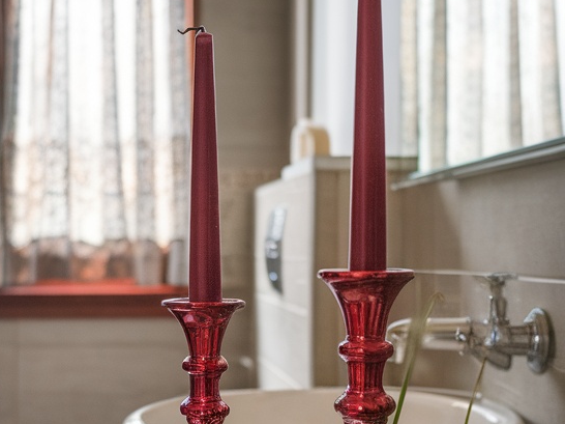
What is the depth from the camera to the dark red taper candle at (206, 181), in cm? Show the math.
Opposite edges: (204, 32), (204, 300)
Real size parallel to the image plane ≈ 16.1 cm
Apparent size = 300 − 32 = 268 px
Focal length ≈ 1180 px
Depth = focal length × real size / apparent size = 1180 × 16.1 / 268 = 70.9 cm
